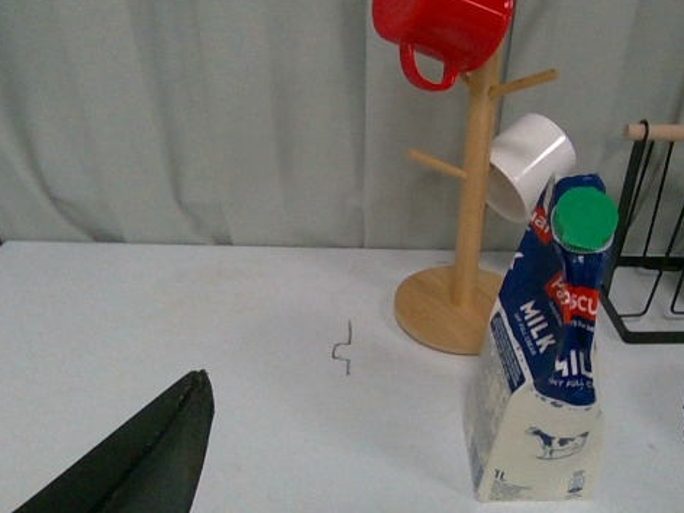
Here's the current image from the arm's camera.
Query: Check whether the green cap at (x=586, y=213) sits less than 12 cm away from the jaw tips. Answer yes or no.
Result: no
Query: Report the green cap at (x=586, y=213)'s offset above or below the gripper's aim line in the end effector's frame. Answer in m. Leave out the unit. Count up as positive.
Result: -0.053
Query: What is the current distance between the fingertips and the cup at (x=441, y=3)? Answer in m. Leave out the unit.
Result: 0.307
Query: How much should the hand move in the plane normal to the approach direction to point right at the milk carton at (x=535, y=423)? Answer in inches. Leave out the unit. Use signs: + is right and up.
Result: (2.9, -6.7)
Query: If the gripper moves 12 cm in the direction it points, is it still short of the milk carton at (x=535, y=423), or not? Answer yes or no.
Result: yes
